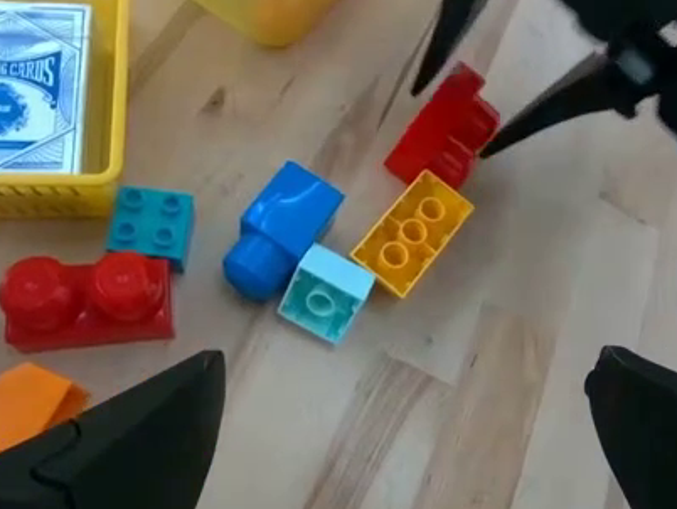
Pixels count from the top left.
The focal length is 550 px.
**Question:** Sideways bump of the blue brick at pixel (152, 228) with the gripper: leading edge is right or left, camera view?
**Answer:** Left

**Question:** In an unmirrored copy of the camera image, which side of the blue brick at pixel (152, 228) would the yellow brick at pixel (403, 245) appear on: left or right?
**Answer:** Right

